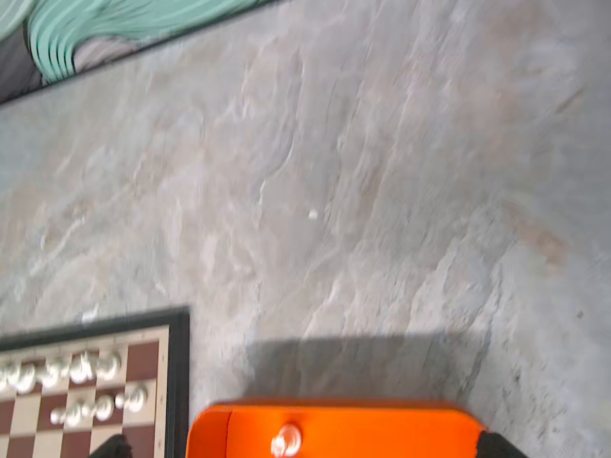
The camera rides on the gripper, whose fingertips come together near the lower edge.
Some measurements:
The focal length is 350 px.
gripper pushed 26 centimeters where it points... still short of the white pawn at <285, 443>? No
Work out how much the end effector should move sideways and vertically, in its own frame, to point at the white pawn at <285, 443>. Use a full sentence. The gripper should go 0.9 centimeters to the left and 14.3 centimeters down.
